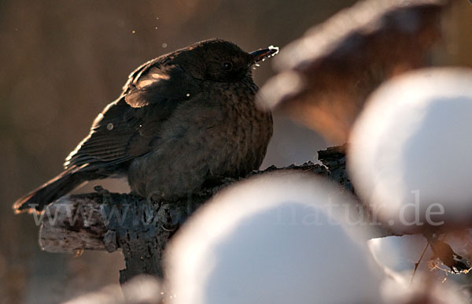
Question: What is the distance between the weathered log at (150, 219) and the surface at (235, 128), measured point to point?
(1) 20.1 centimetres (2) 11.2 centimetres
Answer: 2

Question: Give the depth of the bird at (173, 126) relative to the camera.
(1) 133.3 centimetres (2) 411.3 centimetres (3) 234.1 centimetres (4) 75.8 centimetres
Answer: 4

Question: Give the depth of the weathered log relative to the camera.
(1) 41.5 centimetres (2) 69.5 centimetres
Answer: 2

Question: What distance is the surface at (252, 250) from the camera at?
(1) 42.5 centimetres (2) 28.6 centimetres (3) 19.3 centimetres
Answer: 1

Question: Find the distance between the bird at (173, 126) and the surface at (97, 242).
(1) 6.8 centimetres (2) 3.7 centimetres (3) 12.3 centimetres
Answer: 3

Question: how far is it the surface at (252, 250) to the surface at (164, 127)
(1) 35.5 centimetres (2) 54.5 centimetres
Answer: 1

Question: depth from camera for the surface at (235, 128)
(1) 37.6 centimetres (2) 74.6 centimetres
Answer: 2

